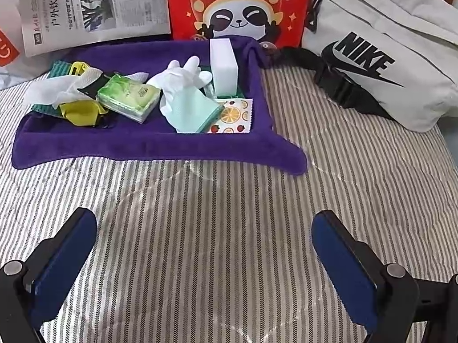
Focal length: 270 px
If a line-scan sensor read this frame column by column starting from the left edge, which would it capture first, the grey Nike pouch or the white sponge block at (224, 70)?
The white sponge block.
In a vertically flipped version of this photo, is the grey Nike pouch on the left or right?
Right.
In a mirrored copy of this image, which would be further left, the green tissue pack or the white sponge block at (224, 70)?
The white sponge block.
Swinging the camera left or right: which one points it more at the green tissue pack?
Left.
